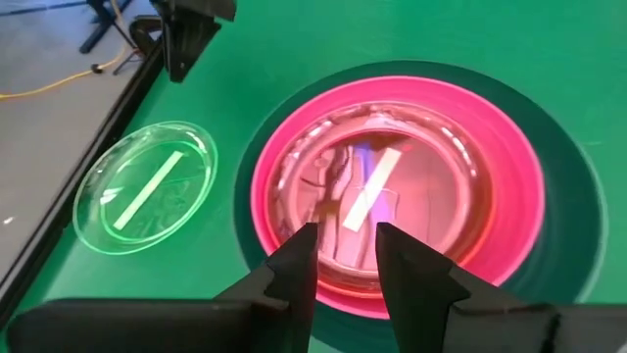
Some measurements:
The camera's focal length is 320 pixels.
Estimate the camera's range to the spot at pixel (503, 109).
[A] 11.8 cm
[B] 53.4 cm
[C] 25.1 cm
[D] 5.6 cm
[C]

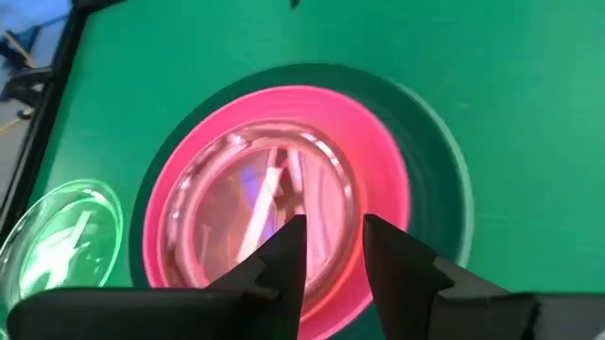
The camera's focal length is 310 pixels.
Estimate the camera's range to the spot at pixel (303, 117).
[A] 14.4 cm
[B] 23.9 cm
[B]

